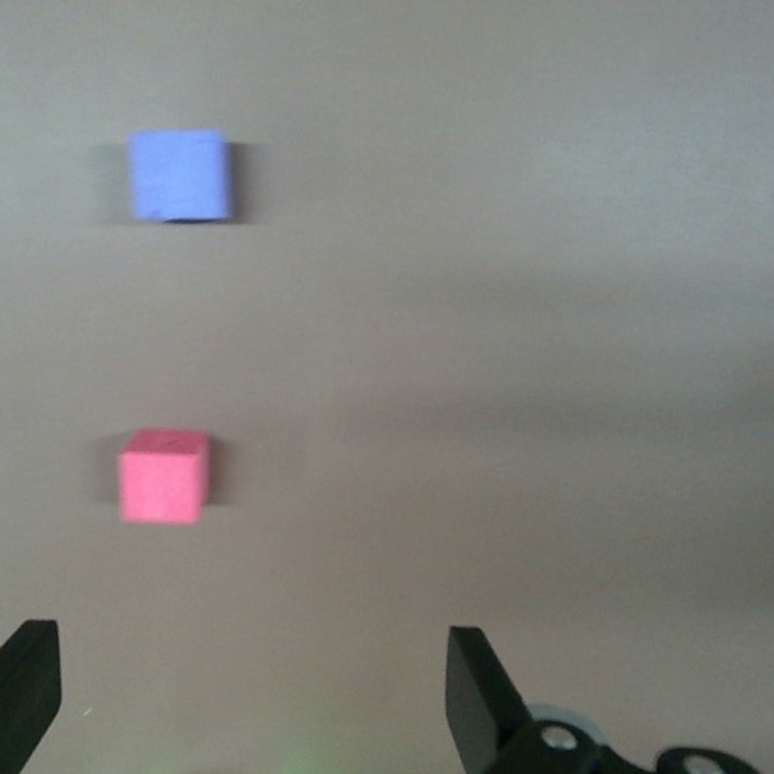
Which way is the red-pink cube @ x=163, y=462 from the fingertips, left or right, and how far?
Left: 9.5 cm
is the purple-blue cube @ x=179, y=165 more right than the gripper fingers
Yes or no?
No
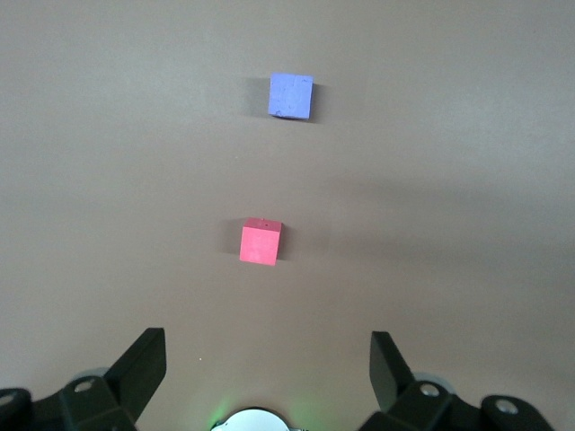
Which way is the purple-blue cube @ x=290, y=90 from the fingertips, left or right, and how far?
Right: 1.0 cm
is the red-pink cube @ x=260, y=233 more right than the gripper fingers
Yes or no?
No
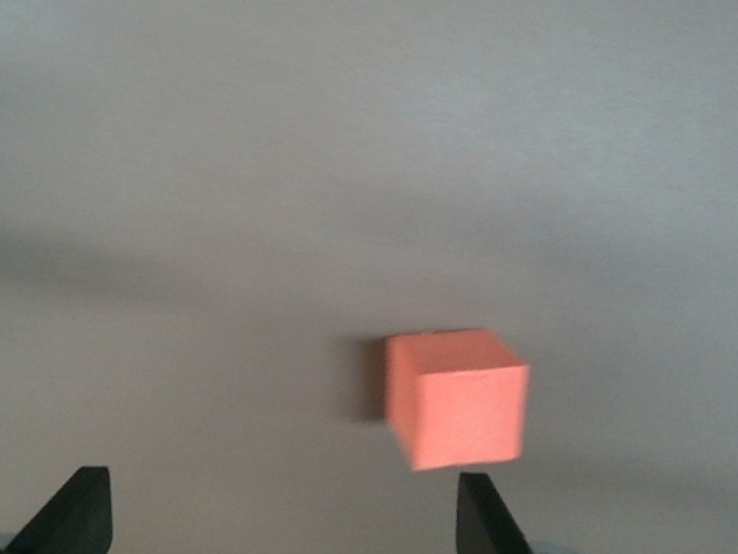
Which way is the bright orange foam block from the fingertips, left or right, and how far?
Right: 8.3 cm
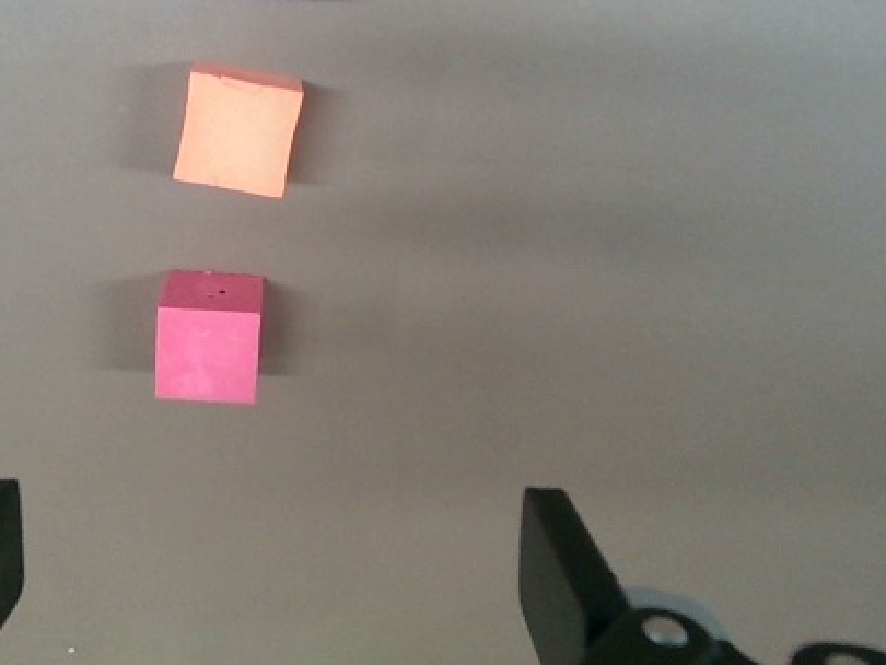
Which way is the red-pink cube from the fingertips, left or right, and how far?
Left: 5.7 cm
